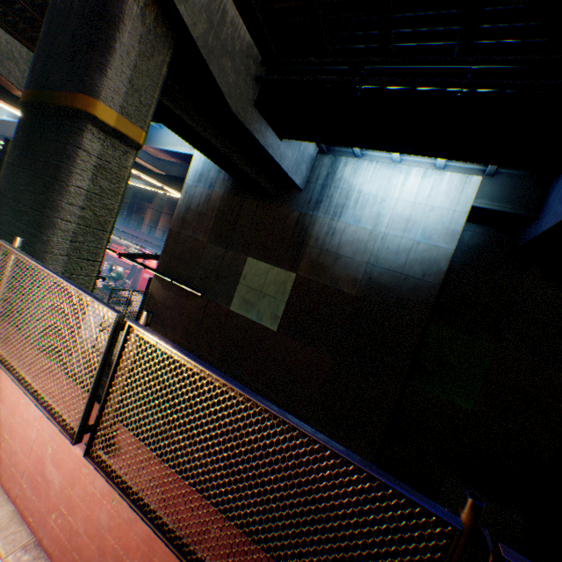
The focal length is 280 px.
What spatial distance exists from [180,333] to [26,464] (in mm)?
14300

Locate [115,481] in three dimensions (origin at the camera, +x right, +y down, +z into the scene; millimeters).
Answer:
(-1258, 1524, 2135)

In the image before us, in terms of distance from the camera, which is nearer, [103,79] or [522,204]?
[103,79]

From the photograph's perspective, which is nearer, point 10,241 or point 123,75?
point 123,75

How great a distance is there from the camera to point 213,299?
621 inches

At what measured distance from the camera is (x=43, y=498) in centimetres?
254

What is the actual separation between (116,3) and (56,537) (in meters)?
8.82

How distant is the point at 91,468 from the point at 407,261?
470 inches

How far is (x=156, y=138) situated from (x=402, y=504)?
25253mm

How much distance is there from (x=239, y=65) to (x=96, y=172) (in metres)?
5.14

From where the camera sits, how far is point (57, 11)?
675cm

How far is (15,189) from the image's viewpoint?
684 centimetres

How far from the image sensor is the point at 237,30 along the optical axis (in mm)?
7746

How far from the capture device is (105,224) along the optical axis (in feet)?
23.2

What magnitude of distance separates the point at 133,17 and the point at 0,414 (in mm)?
7701

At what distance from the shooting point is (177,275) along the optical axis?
17.1m

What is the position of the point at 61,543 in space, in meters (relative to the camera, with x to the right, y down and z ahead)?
(-1.87, 2.22, 2.38)

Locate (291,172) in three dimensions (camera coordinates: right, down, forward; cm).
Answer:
(49, -487, 1262)

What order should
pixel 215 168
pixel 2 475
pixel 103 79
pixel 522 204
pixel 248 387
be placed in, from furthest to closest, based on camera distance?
pixel 215 168
pixel 248 387
pixel 522 204
pixel 103 79
pixel 2 475

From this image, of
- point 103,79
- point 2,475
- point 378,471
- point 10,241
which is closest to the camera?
point 378,471

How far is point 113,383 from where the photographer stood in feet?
7.45

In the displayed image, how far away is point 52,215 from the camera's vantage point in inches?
242
